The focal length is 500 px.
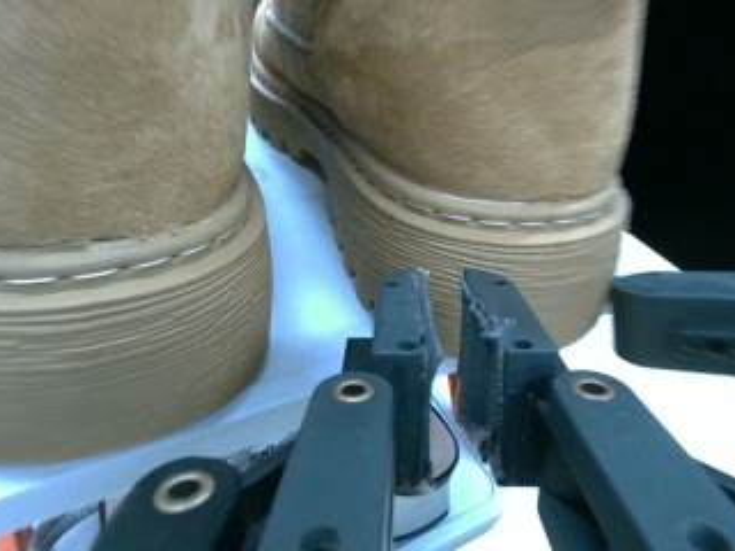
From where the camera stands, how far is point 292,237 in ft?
0.630

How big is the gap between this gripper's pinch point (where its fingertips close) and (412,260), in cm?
2.8

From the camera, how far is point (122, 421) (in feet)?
0.347

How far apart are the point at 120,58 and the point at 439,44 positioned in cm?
7.0

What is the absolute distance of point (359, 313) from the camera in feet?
0.526

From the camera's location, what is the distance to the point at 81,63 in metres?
0.082

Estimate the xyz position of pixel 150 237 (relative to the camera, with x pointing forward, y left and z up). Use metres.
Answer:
(0.099, 0.042, 0.007)

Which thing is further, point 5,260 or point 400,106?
point 400,106

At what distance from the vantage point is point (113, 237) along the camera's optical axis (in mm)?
96

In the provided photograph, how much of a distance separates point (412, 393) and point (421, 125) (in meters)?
0.078

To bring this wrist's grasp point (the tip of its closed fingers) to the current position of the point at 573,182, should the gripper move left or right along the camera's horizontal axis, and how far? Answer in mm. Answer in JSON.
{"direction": "right", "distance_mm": 38}

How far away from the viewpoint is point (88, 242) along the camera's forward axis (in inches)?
3.69

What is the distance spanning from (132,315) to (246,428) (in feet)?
0.143

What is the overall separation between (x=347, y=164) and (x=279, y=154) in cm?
9.4

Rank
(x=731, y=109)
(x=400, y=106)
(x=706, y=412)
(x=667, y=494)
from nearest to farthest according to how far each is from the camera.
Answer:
(x=667, y=494) < (x=400, y=106) < (x=706, y=412) < (x=731, y=109)

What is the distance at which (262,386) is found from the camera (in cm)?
13.1

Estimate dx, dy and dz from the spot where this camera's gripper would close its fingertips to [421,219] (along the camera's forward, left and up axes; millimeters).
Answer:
(24, 2, 23)

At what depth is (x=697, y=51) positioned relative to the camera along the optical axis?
1037 mm

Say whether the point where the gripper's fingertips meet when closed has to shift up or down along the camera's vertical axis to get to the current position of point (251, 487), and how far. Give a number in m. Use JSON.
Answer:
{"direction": "down", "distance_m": 0.020}

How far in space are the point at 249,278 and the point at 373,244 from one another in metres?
0.045

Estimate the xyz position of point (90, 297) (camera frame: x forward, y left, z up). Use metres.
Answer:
(0.094, 0.050, -0.004)

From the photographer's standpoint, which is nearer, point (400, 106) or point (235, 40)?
point (235, 40)

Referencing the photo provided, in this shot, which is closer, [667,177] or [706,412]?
[706,412]

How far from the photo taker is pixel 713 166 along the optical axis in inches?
41.32

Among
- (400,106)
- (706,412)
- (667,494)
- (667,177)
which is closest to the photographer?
(667,494)

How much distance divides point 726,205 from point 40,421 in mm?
1280

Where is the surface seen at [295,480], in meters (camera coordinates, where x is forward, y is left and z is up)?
(0.056, 0.008, -0.023)
